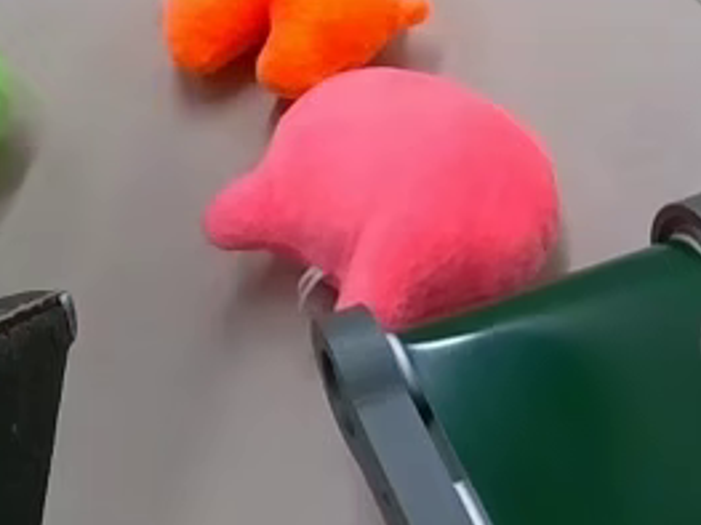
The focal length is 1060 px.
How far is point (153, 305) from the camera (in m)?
0.337
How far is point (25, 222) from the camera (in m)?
0.360
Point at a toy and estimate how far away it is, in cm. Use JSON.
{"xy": [395, 182], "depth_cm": 30.5}
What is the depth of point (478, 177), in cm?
30.8
